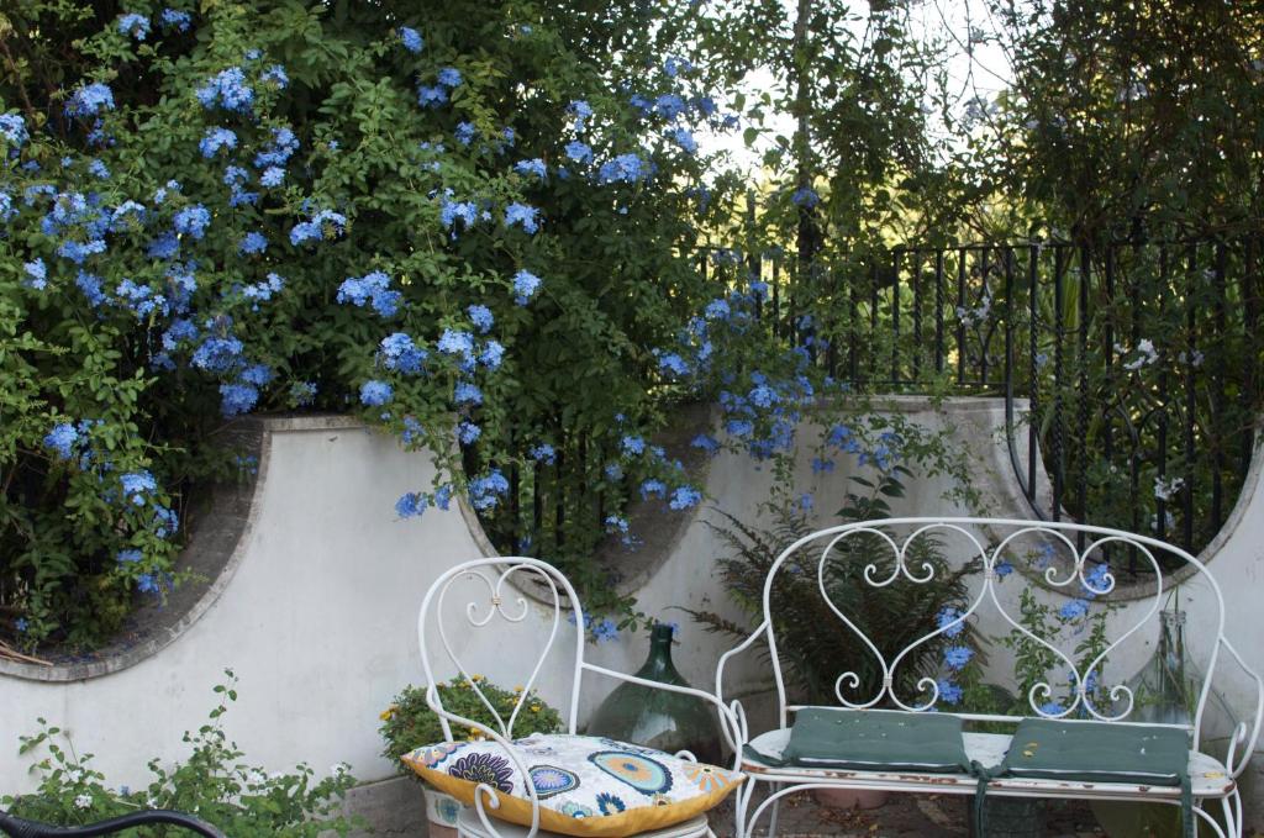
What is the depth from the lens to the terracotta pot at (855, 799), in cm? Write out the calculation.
Edge pixels: (815, 799), (887, 799)
Physical size across the view ≈ 21.6 cm
Size in the image = 887 - 815 = 72 px
Focal length ≈ 1530 px
Depth = focal length · physical size / size in the image = 1530 · 21.6 / 72 = 459.0 cm
